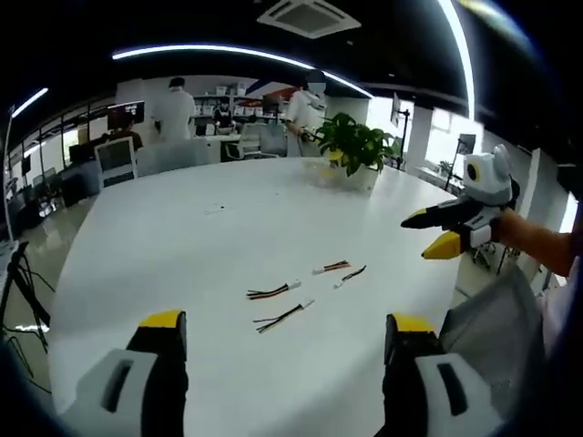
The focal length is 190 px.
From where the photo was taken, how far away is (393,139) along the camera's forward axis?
66.6 cm

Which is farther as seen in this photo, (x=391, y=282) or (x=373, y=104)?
(x=373, y=104)

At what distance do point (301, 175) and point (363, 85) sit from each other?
19.517 feet

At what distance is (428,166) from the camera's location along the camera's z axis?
4.084 metres

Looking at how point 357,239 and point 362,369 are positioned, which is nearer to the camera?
point 362,369

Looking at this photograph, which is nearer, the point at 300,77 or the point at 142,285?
the point at 142,285

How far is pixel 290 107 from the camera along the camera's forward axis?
1433 mm

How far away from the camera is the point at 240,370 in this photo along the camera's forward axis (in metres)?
0.176

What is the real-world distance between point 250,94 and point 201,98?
1535 millimetres

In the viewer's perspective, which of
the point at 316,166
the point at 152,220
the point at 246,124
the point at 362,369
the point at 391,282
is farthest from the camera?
the point at 246,124

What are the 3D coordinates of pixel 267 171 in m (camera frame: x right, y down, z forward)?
(-0.112, -0.279, 0.933)

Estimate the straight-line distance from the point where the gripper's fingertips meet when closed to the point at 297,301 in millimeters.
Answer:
170

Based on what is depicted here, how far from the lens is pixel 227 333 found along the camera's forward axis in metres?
0.218

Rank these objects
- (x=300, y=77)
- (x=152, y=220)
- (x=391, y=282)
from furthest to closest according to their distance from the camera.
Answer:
(x=300, y=77), (x=152, y=220), (x=391, y=282)

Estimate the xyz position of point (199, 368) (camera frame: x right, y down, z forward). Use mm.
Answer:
(-109, 170, 166)

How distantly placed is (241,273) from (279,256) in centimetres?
8.6

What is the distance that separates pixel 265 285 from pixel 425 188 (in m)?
1.472

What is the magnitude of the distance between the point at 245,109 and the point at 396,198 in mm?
5660

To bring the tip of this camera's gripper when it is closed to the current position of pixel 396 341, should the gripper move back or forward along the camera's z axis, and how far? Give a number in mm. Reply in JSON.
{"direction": "back", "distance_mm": 53}

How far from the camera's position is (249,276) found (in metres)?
0.318

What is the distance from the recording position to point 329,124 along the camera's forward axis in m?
0.752

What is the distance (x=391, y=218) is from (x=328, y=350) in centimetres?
51.9

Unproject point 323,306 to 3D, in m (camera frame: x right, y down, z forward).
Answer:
(0.053, 0.123, 0.278)

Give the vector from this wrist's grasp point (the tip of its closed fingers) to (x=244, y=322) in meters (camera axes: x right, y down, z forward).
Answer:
(-0.060, 0.082, 0.114)

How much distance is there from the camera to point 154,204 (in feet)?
1.702

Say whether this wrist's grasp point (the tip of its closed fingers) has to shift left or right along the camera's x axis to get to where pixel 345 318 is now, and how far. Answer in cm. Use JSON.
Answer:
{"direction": "right", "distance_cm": 8.7}

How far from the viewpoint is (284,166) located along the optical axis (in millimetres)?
1078
